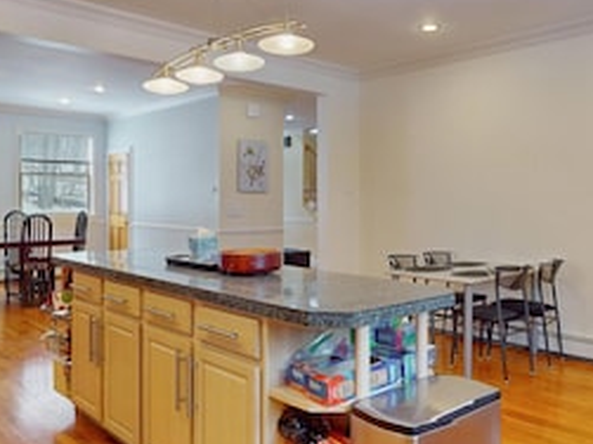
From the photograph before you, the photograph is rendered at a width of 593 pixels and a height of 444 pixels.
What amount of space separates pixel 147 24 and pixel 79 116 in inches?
215

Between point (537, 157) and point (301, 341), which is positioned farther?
point (537, 157)

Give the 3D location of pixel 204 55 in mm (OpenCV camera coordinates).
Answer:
(-483, -900, 3259)

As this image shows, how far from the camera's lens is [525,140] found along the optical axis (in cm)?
481

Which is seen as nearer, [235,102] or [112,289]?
[112,289]

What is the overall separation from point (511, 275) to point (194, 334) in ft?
9.32

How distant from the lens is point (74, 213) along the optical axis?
9.61 m

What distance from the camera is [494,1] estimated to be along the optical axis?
3.98 metres

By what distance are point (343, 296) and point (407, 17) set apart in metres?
2.99

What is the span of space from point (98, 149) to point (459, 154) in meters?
6.46

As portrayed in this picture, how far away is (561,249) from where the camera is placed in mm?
4589

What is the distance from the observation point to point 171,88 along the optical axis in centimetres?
349

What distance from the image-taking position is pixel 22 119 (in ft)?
29.5

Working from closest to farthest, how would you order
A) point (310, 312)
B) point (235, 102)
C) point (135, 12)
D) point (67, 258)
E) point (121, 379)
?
point (310, 312) → point (121, 379) → point (67, 258) → point (135, 12) → point (235, 102)

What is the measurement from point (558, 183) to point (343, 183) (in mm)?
2291

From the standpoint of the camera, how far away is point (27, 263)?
6.83 metres

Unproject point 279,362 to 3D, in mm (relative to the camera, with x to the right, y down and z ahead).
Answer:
(-47, 464, 2038)

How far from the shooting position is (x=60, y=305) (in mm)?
3529

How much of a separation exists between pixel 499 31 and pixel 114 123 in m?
6.74

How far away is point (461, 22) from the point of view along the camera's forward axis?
447cm

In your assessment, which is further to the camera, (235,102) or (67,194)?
(67,194)

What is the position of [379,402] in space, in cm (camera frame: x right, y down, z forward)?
(25, 54, 182)

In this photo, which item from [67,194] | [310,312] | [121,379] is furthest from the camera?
[67,194]
